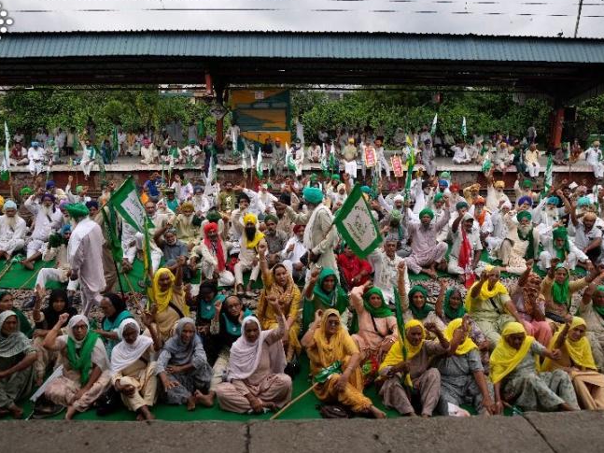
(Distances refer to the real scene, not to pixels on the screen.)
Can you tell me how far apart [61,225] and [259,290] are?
3.49 meters

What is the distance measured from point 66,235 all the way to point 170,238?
5.89 feet

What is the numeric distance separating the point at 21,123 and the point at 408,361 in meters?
21.5

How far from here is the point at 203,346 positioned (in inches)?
182

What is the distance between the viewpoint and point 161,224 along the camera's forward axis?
7.54 meters

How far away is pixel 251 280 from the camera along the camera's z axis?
6.80 meters

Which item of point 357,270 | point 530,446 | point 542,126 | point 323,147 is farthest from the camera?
point 542,126

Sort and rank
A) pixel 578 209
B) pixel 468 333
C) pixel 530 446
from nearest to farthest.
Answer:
pixel 530 446, pixel 468 333, pixel 578 209

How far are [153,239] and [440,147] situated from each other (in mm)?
14244

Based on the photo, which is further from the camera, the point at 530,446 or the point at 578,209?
the point at 578,209

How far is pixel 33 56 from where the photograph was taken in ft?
39.7

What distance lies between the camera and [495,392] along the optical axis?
406 centimetres

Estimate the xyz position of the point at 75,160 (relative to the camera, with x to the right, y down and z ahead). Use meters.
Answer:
(-6.99, -2.04, 14.85)

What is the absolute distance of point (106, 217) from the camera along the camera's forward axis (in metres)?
4.85

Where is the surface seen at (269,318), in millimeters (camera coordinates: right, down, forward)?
(-341, 944, 5064)

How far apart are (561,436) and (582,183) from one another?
47.5ft

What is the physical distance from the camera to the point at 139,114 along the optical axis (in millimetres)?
22227

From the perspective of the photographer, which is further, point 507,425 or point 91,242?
point 91,242

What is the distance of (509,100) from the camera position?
22009mm

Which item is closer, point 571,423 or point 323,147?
point 571,423

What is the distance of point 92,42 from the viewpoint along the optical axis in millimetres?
12223

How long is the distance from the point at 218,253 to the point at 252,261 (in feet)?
1.71

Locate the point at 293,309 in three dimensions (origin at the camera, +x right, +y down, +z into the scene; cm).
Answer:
(-9, 84, 499)
